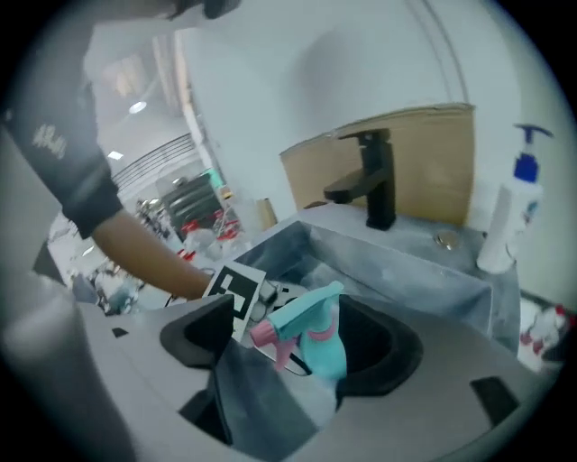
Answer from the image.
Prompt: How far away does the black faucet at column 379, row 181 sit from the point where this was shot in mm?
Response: approximately 163 millimetres

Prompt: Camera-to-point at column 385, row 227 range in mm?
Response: approximately 217 millimetres

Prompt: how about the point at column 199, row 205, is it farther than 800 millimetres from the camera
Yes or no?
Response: yes

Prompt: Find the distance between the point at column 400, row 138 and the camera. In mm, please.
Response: approximately 185 millimetres

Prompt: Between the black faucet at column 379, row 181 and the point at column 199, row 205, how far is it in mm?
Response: approximately 1330 millimetres

